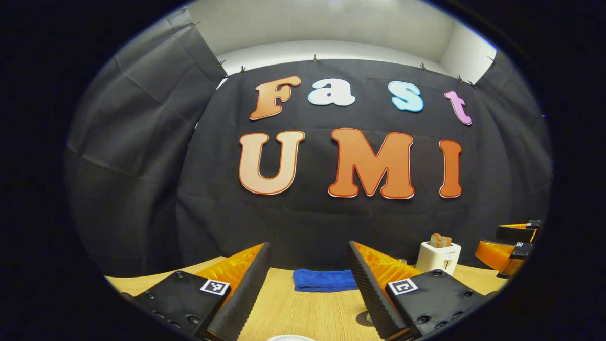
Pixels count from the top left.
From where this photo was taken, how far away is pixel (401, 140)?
Looks like 61.0 centimeters.
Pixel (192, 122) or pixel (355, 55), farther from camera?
Pixel (355, 55) is more distant.
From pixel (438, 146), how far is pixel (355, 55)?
Around 88.1 centimeters, point to point.
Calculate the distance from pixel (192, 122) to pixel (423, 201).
That's roughly 118.7 centimeters.
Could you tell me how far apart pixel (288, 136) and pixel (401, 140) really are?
That's roughly 50.2 centimeters.
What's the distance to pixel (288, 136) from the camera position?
Depth: 71.2 centimeters.
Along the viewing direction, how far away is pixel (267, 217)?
It's roughly 65.3 centimeters from the lens.
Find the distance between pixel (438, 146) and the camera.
It's roughly 56.7 centimeters from the lens.
